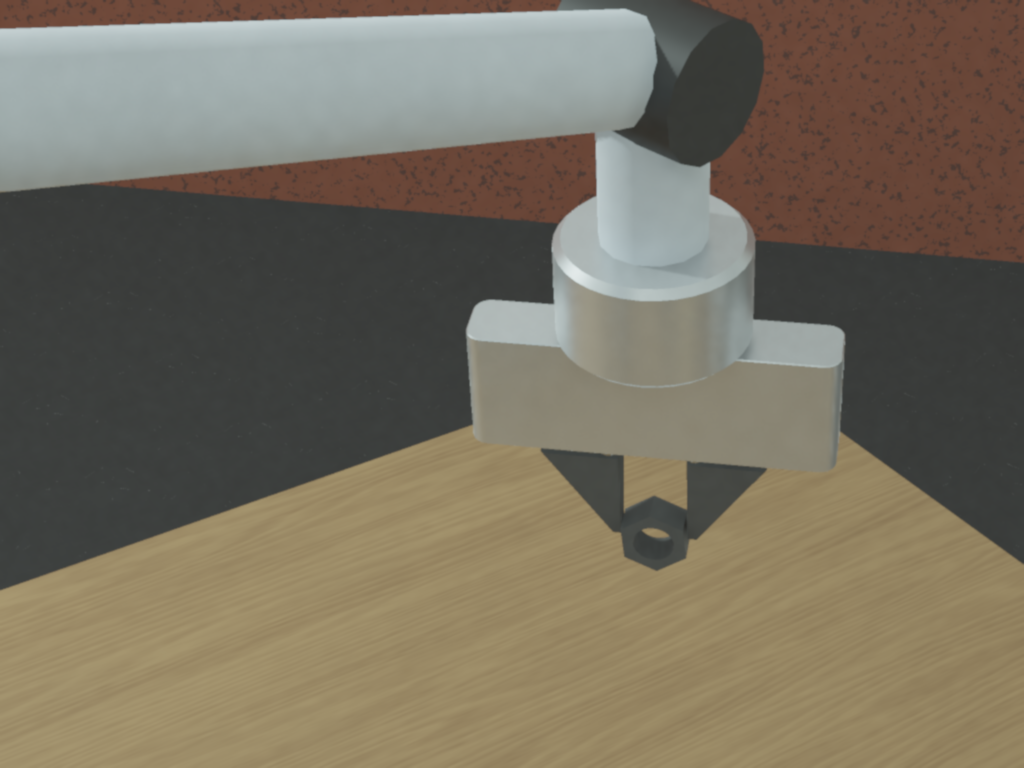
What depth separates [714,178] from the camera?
2.932 m

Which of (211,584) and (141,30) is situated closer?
(141,30)

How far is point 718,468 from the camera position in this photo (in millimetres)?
841

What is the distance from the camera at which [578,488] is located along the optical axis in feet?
2.837

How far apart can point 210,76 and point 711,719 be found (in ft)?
2.178

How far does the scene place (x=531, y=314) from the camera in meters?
0.830

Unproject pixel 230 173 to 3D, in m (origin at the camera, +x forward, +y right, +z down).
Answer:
(3.009, -0.394, -0.295)

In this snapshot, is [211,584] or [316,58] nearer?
[316,58]

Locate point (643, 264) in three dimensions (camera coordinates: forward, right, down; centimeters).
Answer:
(77.4, 4.7, -4.3)

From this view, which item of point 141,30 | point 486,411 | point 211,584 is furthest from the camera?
point 211,584

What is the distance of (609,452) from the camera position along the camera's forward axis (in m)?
0.840

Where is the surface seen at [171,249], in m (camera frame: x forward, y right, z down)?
(2.896, -0.459, -0.181)

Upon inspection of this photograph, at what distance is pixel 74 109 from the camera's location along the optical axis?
53.5 centimetres

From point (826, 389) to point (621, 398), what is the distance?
7.8 cm

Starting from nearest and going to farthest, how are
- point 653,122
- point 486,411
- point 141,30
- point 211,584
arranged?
point 141,30
point 653,122
point 486,411
point 211,584

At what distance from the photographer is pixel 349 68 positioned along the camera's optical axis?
60.8 cm

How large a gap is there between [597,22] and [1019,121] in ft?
7.351

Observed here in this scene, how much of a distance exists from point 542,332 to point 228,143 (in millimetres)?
260

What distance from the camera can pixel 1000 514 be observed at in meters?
2.456

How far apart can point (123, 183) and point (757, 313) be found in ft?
3.017

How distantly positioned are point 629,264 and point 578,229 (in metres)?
0.030

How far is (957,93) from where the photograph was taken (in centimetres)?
282.6
